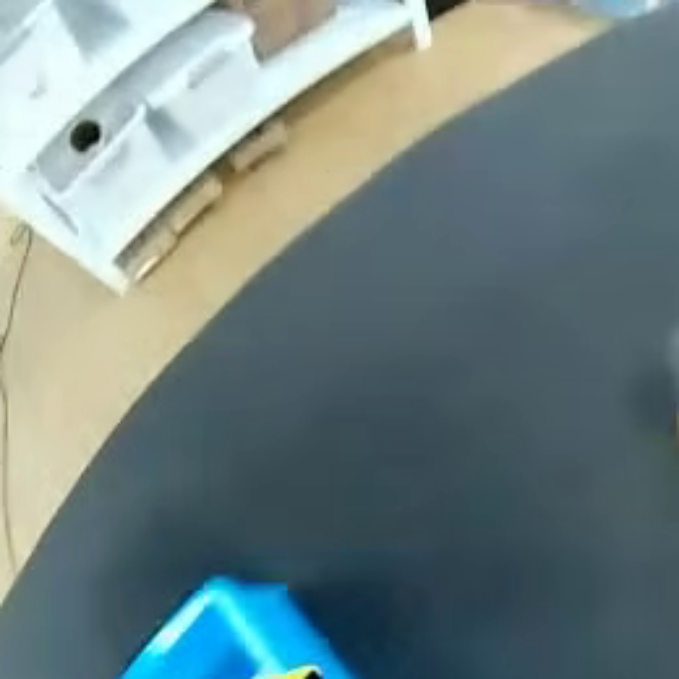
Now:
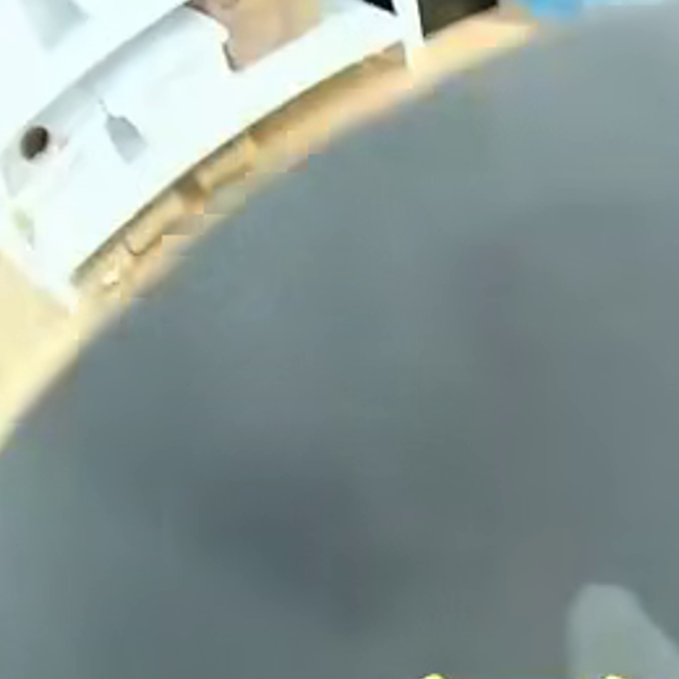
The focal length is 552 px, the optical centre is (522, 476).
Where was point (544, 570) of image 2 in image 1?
[655, 327]
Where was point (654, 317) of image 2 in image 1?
out of view
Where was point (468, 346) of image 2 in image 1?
[594, 220]
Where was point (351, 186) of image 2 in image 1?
[500, 136]
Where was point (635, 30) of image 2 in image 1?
[654, 32]
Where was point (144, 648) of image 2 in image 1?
[399, 405]
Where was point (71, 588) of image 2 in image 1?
[326, 382]
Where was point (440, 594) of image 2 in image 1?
[600, 342]
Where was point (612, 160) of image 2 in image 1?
[655, 120]
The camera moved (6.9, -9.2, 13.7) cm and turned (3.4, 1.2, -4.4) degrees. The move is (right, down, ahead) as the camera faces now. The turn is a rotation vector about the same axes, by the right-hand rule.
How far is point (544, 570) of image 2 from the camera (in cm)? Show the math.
Match in image 1: (655, 327)
Lens distortion: too large to triangulate
Estimated depth ~ 17.3 cm
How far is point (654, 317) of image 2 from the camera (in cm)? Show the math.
Match in image 1: out of view, so can't triangulate
Estimated depth ~ 19.3 cm
